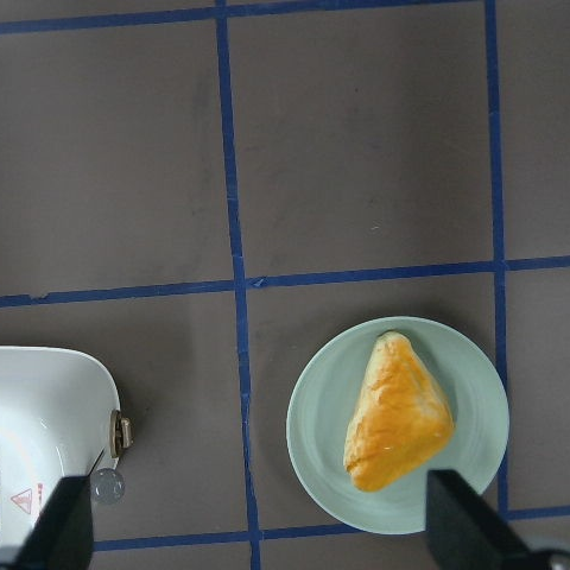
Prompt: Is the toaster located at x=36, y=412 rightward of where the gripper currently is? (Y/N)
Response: N

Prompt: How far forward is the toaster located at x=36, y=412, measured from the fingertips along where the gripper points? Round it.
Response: About 8 in

